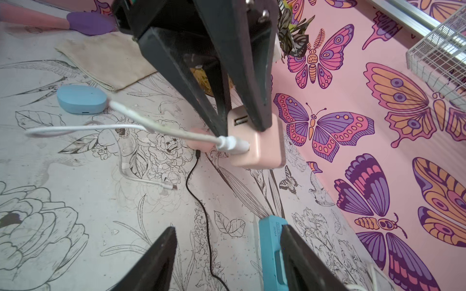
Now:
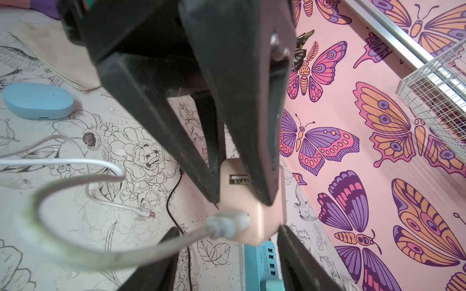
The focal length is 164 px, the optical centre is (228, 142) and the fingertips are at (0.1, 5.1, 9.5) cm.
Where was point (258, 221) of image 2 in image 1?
[256, 145]
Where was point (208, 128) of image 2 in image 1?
[216, 88]
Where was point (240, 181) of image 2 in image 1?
[242, 123]
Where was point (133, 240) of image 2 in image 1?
[160, 210]
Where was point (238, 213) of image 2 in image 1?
[240, 138]
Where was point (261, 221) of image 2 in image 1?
[258, 146]
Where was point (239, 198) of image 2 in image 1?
[241, 133]
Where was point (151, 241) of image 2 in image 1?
[174, 212]
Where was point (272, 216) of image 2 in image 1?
[268, 147]
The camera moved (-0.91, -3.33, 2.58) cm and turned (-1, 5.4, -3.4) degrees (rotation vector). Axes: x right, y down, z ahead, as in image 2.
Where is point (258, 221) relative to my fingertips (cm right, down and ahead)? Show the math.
Same point in image 1: (256, 145)
Lens distortion: small
Without the rotation = (256, 145) rotated by (1, -5.4, 3.4) degrees = (240, 143)
Parallax in y = 143 − 221 = -78 px
Pixels from centre = 143 − 142 = 1 px
Depth = (focal length × move down − pixels from centre × move ahead) ÷ parallax = (164 × (-3.33) − 1 × 2.58) ÷ (-78) = (-546.12 − 2.58) ÷ (-78) = -548.7 ÷ (-78) = 7.0 cm
Right of the camera ≈ 1.3 cm
Down from the camera ≈ 3.1 cm
From the fingertips = (right, down, depth) − fingertips = (1.3, 3.1, 7.0) − (0.1, 5.1, 9.5) = (1.2, -2.0, -2.5) cm
Would the fingertips close on that exact spot? no
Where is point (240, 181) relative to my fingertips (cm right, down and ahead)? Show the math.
Same point in image 1: (242, 123)
Lens distortion: small
Without the rotation = (242, 123) rotated by (1, -5.4, 3.4) degrees = (228, 121)
Parallax in y = 121 − 181 = -60 px
Pixels from centre = 121 − 142 = -21 px
Depth = (focal length × move down − pixels from centre × move ahead) ÷ parallax = (164 × (-3.33) − (-21) × 2.58) ÷ (-60) = (-546.12 − (-54.18)) ÷ (-60) = -491.94 ÷ (-60) = 8.2 cm
Right of the camera = (x − centre x) × depth ÷ focal length = (240 − 228) × 8.2 ÷ 164 = 0.6 cm
Down from the camera = (y − centre y) × depth ÷ focal length = (181 − 142) × 8.2 ÷ 164 = 1.9 cm
From the fingertips = (right, down, depth) − fingertips = (0.6, 1.9, 8.2) − (0.1, 5.1, 9.5) = (0.5, -3.2, -1.3) cm
Would the fingertips close on that exact spot? no
